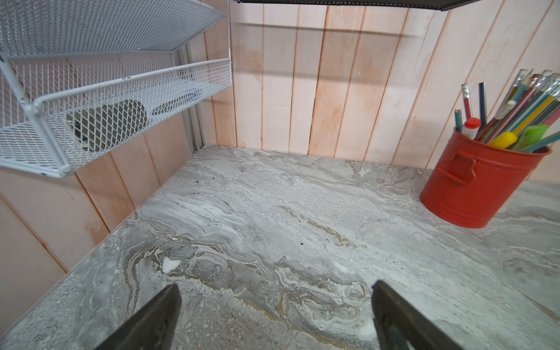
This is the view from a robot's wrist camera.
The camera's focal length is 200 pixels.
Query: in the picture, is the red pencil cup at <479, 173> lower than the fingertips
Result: No.
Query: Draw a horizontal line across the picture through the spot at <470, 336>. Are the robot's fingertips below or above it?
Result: The robot's fingertips appear above the spot at <470, 336> in the picture.
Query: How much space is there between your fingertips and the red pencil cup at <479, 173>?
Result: Measured at the fingertips, my distance to the red pencil cup at <479, 173> is 31.1 cm.
